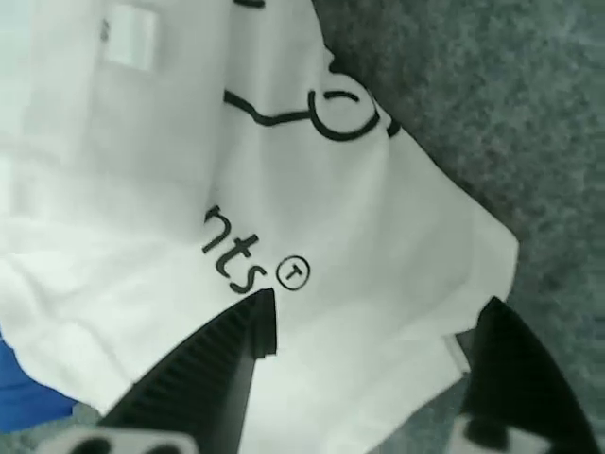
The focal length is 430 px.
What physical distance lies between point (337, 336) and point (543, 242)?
8.1 cm

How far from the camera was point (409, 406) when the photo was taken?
0.563 ft

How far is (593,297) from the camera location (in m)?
0.153

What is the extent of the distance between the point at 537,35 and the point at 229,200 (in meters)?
0.113

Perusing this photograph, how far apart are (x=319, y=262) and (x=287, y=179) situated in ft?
0.107

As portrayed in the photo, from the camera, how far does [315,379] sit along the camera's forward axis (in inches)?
6.80

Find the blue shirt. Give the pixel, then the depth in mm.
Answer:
[28,402], 190 mm

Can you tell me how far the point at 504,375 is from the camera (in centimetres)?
8.9

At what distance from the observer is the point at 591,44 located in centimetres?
13.3

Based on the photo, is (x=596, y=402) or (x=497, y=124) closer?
(x=497, y=124)

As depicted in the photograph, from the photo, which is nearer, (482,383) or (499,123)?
(482,383)

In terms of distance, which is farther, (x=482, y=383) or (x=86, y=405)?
(x=86, y=405)

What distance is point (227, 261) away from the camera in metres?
0.158

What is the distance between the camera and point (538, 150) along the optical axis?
143 mm

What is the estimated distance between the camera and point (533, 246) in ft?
0.494

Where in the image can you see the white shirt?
(190, 189)

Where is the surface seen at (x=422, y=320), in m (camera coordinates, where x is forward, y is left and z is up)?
(0.161, -0.046, -0.035)

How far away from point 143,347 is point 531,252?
0.153 metres

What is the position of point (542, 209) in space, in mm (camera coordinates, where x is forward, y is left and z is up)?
(147, -83, 6)
